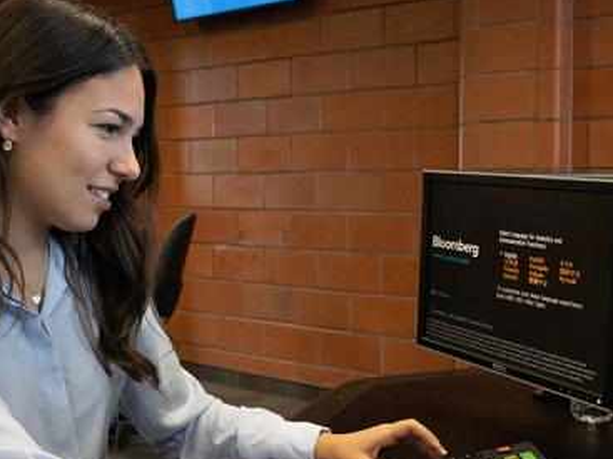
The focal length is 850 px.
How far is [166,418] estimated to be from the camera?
4.13 feet

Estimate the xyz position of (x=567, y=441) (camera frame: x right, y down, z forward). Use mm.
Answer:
(367, 299, 1190)

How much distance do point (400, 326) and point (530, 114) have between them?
988 mm

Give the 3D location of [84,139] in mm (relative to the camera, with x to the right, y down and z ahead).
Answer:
(-287, -116, 1105)

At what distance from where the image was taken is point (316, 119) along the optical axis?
11.8 feet

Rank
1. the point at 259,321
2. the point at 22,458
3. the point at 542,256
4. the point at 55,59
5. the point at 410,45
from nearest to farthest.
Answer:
the point at 22,458
the point at 55,59
the point at 542,256
the point at 410,45
the point at 259,321

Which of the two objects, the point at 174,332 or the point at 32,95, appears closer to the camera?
the point at 32,95

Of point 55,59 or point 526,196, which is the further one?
point 526,196

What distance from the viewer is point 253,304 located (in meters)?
3.89

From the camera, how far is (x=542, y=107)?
2832mm

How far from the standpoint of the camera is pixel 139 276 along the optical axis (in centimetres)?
131

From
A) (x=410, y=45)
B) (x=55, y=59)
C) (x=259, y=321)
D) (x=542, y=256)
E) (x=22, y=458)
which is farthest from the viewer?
(x=259, y=321)

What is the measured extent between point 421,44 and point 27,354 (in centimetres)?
243

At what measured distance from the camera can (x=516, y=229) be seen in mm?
1329

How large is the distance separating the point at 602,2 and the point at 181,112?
206 centimetres

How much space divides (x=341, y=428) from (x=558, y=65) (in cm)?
194

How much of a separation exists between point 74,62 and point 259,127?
2.72 m

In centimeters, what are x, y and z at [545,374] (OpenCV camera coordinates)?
(36, 22, 127)

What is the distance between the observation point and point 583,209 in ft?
4.02

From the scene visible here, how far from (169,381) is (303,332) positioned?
8.04 ft

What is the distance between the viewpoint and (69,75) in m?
1.09

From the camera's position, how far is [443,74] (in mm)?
3182
